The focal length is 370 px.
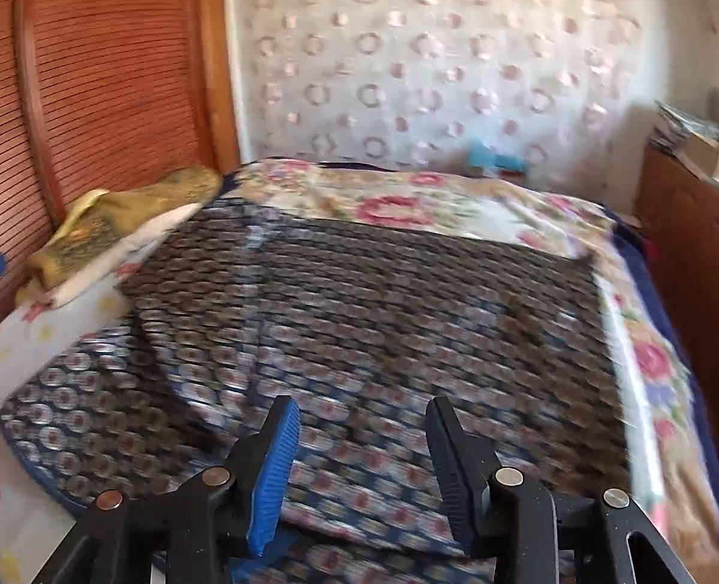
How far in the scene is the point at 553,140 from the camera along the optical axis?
1676 millimetres

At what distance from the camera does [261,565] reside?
147 mm

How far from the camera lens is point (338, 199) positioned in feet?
4.087

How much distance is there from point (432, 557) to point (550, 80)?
207.7cm

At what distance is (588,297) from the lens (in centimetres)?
26.8

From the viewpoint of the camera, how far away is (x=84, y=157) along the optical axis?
78.9 centimetres

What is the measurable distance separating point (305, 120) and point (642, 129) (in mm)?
1968

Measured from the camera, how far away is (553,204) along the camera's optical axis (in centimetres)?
121.3

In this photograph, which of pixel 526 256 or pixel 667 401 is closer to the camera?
pixel 526 256

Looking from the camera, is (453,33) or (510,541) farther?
(453,33)

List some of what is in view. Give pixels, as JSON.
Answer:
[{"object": "slatted wooden wardrobe", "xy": [83, 62]}]

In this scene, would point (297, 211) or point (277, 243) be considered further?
point (297, 211)

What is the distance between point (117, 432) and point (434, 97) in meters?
2.045

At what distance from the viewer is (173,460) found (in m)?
0.197

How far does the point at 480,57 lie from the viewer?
1.587 m

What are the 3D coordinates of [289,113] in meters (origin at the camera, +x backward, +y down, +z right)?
(-2.071, -1.109, -0.430)

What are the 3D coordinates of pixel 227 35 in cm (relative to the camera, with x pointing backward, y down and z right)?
(-177.3, -159.1, -80.4)

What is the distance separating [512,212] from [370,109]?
119.0cm
